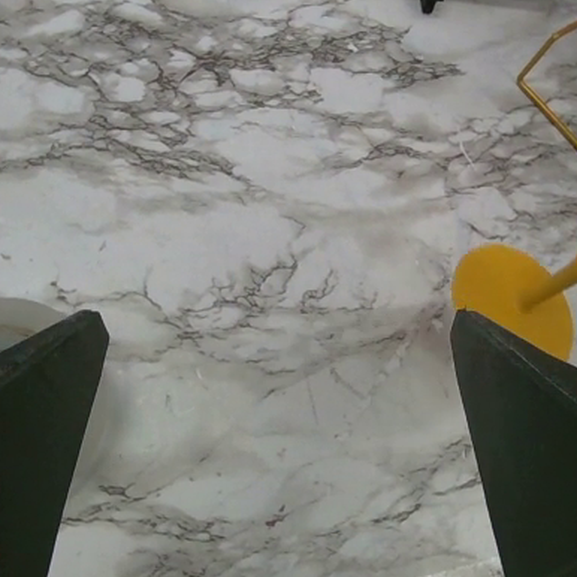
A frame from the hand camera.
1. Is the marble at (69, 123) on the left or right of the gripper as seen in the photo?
left
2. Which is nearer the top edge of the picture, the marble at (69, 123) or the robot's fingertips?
the marble at (69, 123)
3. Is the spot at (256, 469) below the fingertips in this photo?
yes
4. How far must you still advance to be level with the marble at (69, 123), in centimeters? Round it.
23 cm
